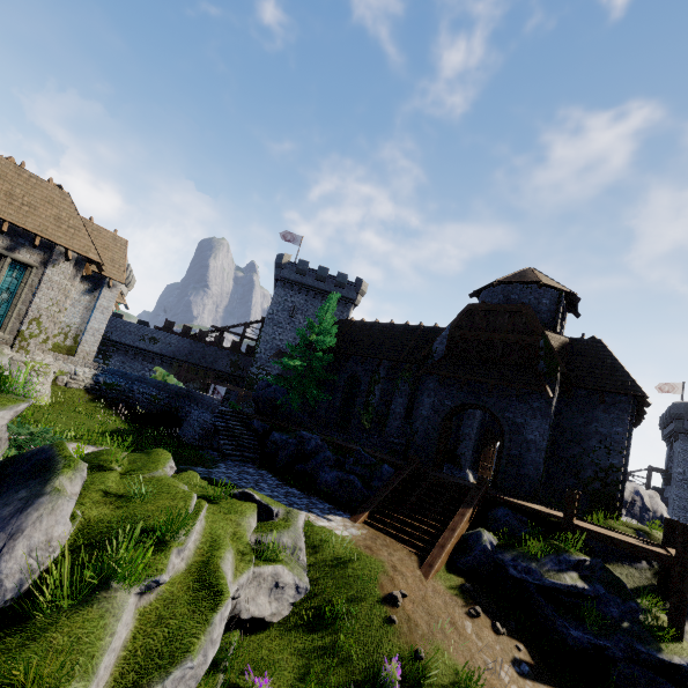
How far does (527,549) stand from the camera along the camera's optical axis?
1171 cm

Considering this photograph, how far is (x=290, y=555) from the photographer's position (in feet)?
30.1

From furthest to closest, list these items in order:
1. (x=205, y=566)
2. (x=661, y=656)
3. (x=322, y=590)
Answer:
(x=661, y=656) > (x=322, y=590) > (x=205, y=566)

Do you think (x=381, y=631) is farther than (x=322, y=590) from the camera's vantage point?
No

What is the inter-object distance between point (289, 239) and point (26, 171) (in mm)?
30766

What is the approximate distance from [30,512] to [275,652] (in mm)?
5521

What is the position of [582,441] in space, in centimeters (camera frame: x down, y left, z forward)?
(475, -1157, 1800)

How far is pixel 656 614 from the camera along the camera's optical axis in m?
11.4

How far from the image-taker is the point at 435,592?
33.1ft

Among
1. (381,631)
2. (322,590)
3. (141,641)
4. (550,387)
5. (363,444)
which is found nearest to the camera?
(141,641)

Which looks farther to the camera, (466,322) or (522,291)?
(522,291)

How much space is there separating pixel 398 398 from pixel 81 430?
16.7m

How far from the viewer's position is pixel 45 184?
19306 mm

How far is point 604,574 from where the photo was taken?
468 inches

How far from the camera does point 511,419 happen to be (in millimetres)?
17256

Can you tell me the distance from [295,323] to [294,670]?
39296 millimetres

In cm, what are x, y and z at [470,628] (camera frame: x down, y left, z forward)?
(738, -326, 944)

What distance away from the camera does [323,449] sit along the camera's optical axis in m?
17.8

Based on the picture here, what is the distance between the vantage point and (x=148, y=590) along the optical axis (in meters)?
5.94

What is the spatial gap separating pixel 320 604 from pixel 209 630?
3932 millimetres

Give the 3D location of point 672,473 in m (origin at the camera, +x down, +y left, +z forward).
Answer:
(14.53, -36.65, 41.37)

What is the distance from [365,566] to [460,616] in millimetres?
2743

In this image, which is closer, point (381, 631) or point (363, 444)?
point (381, 631)
